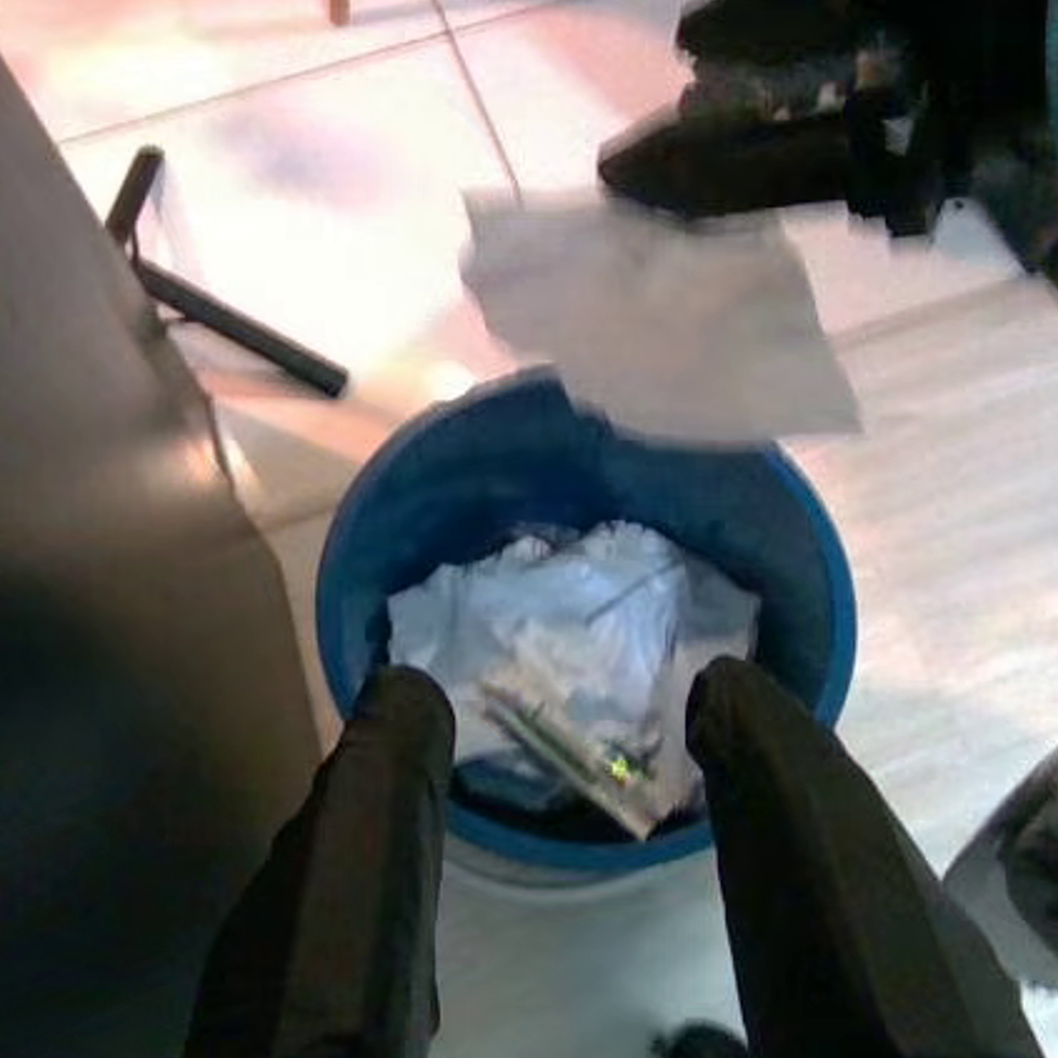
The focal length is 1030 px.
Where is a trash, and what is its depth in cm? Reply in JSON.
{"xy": [561, 641], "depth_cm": 66.0}
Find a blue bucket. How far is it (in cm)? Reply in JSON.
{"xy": [594, 478], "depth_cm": 67.7}
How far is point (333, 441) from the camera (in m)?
0.881
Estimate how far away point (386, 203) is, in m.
0.976
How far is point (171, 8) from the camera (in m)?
1.091
